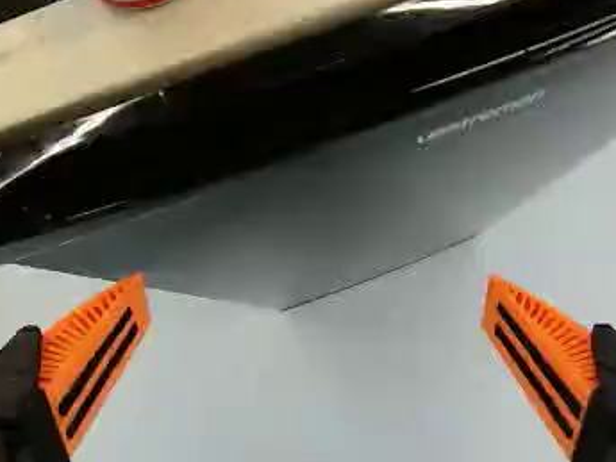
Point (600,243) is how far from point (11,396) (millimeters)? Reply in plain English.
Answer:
The estimated distance from point (600,243) to point (11,396) is 1056 mm.
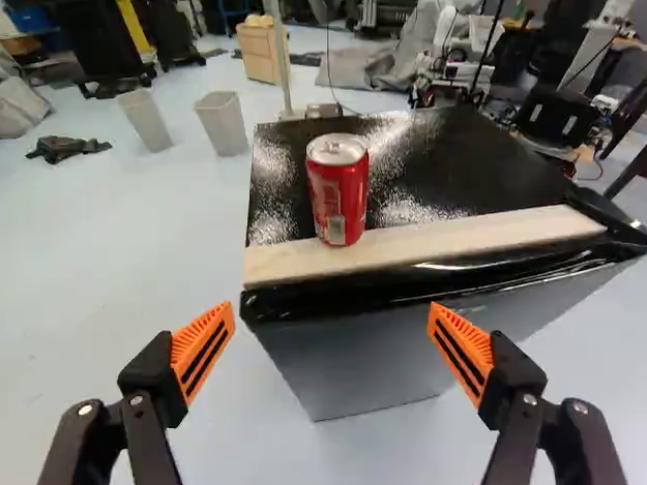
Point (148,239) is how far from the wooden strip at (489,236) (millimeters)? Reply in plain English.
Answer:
The estimated distance from point (148,239) to the wooden strip at (489,236) is 1675 mm.
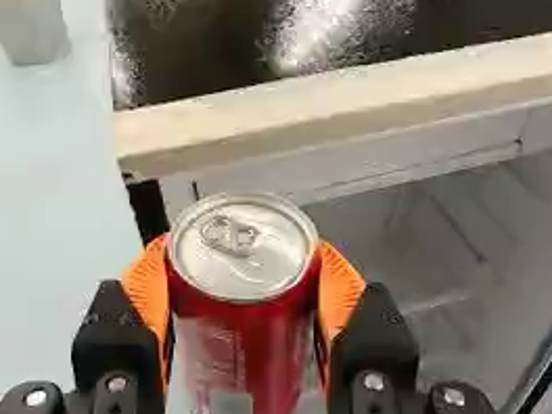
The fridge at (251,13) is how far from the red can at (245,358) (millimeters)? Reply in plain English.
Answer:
The estimated distance from the fridge at (251,13) to the red can at (245,358) is 326 mm.
